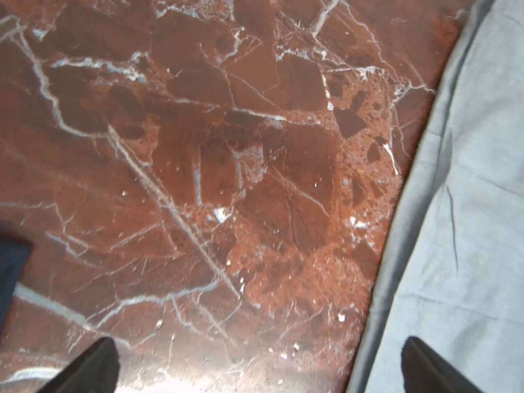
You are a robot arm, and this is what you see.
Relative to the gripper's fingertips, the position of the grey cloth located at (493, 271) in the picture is higher.
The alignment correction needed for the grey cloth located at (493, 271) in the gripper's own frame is 21.0 cm right and 8.7 cm down.
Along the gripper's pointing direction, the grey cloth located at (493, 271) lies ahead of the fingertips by 13.5 cm.
